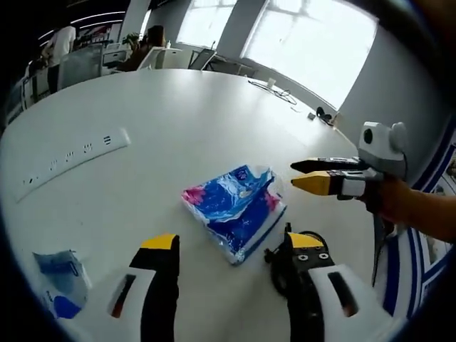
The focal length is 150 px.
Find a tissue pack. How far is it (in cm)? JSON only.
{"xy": [235, 210], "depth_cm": 17.5}
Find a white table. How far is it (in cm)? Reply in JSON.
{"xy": [164, 135], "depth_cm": 26.2}
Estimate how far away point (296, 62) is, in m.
1.597
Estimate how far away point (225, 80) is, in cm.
76.0
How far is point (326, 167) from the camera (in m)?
0.211
